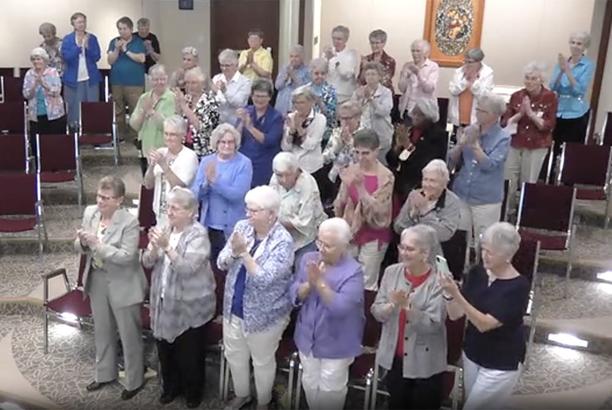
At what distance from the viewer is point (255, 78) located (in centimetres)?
718

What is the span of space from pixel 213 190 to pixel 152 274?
2.48ft

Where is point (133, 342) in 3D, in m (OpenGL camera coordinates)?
(-1.09, -0.88, -4.46)

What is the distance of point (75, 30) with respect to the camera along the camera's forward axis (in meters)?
8.16

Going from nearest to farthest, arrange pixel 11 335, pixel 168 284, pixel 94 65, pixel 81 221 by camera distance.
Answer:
pixel 168 284
pixel 11 335
pixel 81 221
pixel 94 65

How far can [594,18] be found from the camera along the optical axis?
873 centimetres

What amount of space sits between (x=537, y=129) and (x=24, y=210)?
4.42m

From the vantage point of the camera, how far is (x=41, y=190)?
7.32 meters

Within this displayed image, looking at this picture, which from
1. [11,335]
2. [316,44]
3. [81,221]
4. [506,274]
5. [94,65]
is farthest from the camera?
[316,44]

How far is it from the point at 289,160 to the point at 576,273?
9.33 ft

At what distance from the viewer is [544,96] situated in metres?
5.74

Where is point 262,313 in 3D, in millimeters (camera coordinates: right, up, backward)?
(-240, -602, -3910)

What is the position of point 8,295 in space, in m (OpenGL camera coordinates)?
(-2.38, -0.72, -5.62)

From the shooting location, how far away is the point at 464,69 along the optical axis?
21.7 ft

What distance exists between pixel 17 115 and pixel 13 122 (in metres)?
0.09

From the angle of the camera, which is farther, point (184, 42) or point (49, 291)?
point (184, 42)

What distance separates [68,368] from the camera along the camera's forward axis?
4.88 metres

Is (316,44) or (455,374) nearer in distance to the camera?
(455,374)

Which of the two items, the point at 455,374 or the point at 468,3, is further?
the point at 468,3

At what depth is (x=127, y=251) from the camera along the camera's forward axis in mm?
4180

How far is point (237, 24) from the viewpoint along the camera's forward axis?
10297 mm

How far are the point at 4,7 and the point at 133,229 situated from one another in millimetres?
6440

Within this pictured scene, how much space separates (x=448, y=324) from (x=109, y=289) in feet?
6.71
